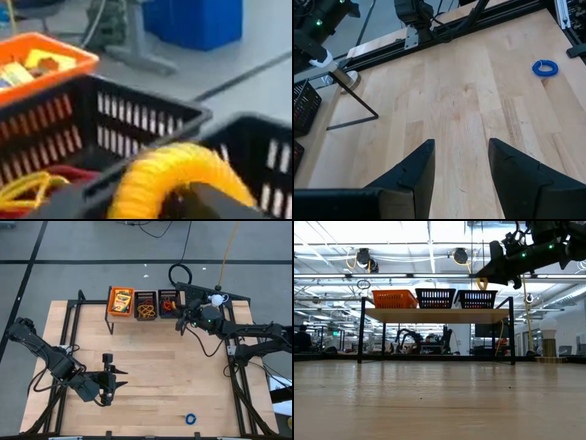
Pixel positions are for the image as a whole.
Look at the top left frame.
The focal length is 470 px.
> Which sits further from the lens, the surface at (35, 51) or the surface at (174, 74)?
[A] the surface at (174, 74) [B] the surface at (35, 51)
[A] the surface at (174, 74)
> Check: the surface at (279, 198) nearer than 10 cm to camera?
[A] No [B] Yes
[A] No
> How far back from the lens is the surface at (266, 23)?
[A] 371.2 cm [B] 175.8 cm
[A] 371.2 cm
